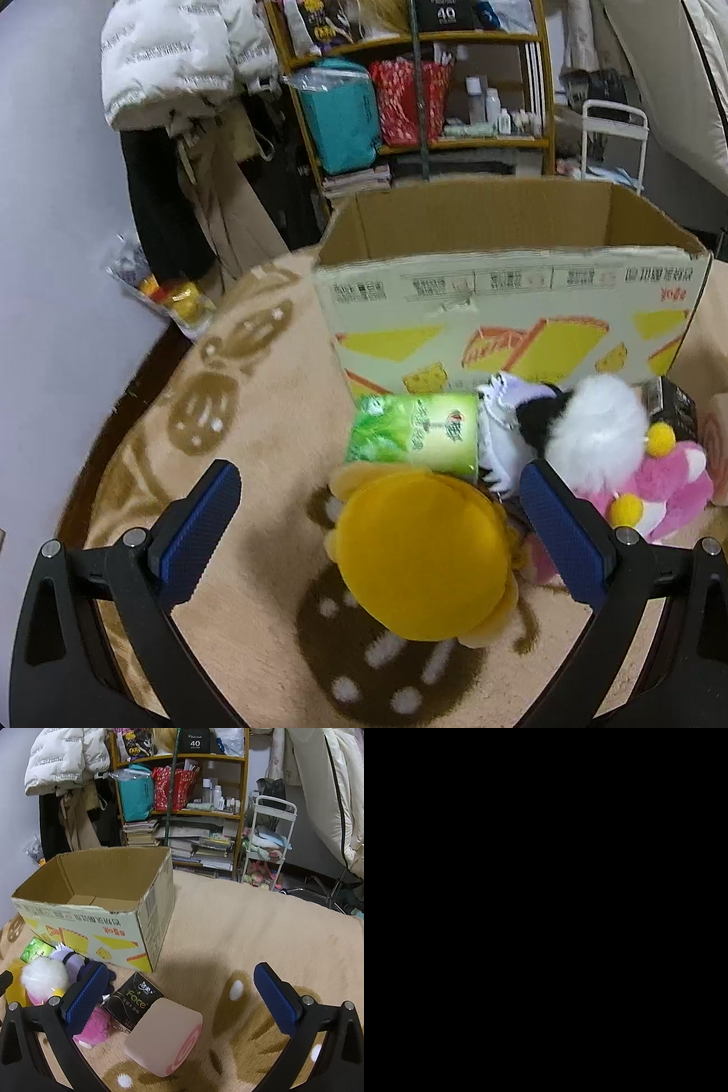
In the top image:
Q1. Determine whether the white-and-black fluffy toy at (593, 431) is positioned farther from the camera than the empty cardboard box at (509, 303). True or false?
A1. False

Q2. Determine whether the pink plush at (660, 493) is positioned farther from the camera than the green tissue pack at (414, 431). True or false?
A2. False

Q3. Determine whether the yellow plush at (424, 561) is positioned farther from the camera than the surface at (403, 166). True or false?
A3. False

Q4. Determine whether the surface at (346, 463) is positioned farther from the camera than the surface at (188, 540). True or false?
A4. True

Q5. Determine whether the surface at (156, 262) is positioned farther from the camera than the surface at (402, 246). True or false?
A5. True

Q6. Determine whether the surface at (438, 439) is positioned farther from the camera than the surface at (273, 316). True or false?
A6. False

